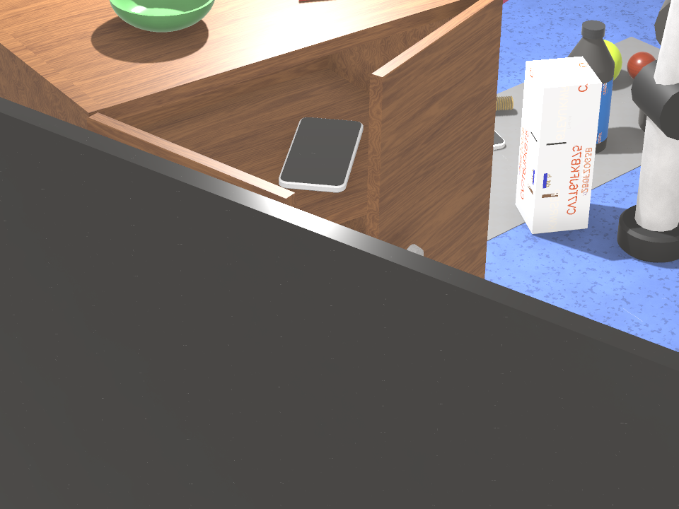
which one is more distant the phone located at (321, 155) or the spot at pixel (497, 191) Comparing the spot at pixel (497, 191) and the phone located at (321, 155), the more distant object is the spot at pixel (497, 191).
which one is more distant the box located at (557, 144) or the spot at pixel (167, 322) Comparing the spot at pixel (167, 322) and the box located at (557, 144), the more distant object is the box located at (557, 144).
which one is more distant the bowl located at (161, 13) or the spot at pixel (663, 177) Comparing the spot at pixel (663, 177) and the bowl located at (161, 13), the more distant object is the spot at pixel (663, 177).
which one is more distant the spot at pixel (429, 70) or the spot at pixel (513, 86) Comparing the spot at pixel (513, 86) and the spot at pixel (429, 70), the more distant object is the spot at pixel (513, 86).
